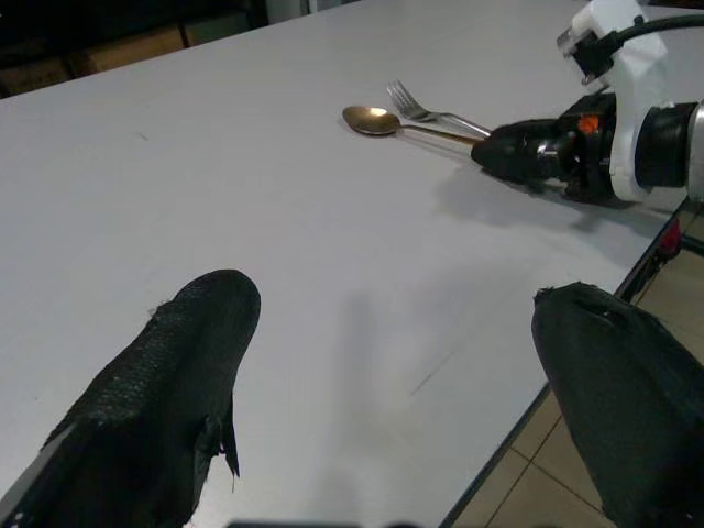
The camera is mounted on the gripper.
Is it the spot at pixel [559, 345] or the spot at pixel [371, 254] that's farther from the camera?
The spot at pixel [371, 254].

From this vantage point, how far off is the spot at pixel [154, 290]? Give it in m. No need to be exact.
About 0.25 meters.

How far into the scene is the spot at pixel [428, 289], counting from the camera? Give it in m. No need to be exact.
About 0.24 meters.

